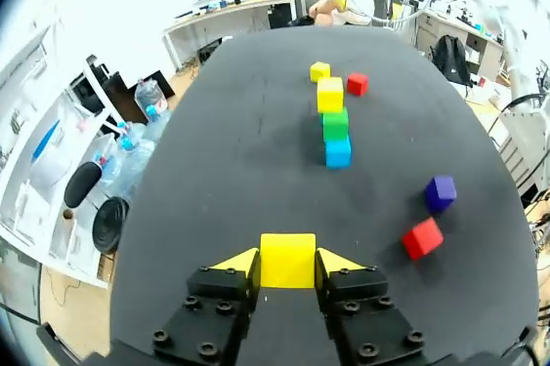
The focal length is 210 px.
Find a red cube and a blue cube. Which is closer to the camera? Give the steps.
Red cube: at (424, 237), depth ≈ 16.9 cm
Blue cube: at (339, 148), depth ≈ 24.6 cm
Depths: 16.9 < 24.6
Answer: red cube
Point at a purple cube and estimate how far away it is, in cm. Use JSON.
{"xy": [441, 193], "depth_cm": 19.1}
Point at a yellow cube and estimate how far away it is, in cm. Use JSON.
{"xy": [287, 254], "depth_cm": 11.2}
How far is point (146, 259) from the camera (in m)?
0.219
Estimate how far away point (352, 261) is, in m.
0.197
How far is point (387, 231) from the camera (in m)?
0.209
